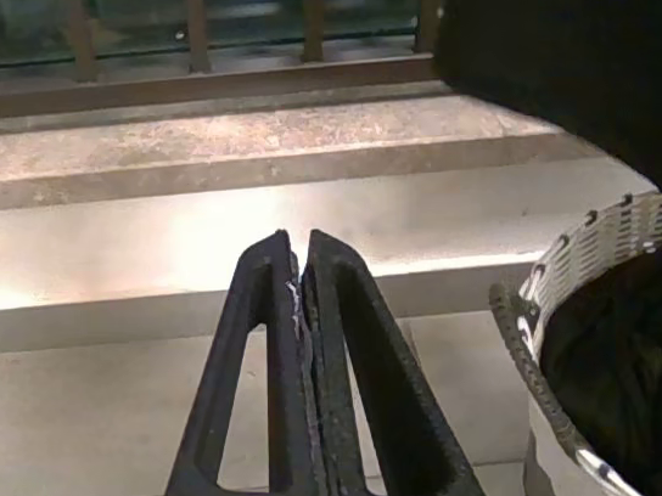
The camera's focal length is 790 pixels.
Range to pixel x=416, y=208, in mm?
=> 940 mm
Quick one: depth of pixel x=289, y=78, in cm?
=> 88.4 cm
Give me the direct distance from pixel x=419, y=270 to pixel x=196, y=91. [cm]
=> 33.8 cm
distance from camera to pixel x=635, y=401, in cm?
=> 58.1 cm
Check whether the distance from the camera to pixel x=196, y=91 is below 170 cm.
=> Yep
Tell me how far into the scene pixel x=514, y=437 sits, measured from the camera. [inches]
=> 33.9 in
